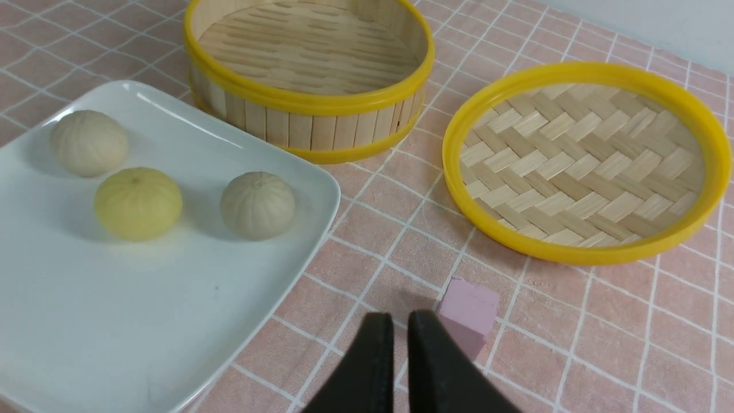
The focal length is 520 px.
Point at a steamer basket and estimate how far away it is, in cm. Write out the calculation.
Position in the image: (312, 66)
Edges: (190, 81), (425, 81)
Apparent span = 425 - 190 = 235 px
True span: about 20.3 cm
Depth = focal length * true span / apparent span = 520 * 20.3 / 235 = 44.9 cm
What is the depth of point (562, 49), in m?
0.638
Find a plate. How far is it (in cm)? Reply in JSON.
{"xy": [131, 317], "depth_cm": 32.8}
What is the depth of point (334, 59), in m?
0.509
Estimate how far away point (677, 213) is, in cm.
39.8
